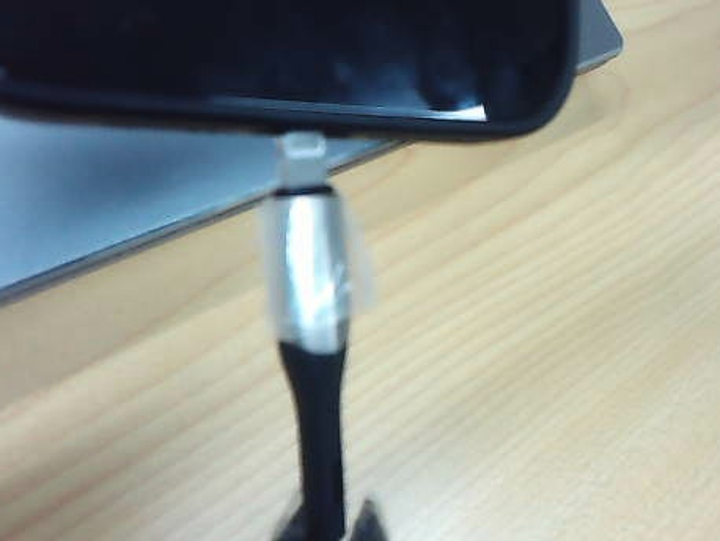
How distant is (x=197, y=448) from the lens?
16.1 centimetres

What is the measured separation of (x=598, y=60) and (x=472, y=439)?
0.14m

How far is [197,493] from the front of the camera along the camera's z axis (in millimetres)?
158

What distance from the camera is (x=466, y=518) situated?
185 mm

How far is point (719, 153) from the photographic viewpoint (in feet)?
0.96

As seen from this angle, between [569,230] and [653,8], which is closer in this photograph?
[569,230]

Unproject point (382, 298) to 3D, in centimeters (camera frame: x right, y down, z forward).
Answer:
(0.6, 0.7, 19.4)

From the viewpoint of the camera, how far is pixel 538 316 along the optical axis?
0.714 ft

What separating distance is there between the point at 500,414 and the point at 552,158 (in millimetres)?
95

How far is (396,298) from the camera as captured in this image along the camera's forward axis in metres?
0.20

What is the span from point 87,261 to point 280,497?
0.07 m

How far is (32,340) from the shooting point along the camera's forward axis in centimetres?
15.3

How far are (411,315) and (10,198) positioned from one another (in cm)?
10.2

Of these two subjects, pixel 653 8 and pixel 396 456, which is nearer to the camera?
pixel 396 456

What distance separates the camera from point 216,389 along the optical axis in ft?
0.55

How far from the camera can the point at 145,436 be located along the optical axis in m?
0.16

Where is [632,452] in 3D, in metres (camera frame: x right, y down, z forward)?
(0.084, 0.056, 0.218)

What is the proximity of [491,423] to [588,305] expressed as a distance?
0.190 ft

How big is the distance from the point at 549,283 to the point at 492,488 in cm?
6.8

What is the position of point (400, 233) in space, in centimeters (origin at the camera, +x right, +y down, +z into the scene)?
(1.2, -1.1, 20.4)

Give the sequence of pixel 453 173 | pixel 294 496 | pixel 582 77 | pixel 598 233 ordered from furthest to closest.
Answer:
pixel 582 77
pixel 598 233
pixel 453 173
pixel 294 496

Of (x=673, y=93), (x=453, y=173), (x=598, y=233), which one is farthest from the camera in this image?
(x=673, y=93)
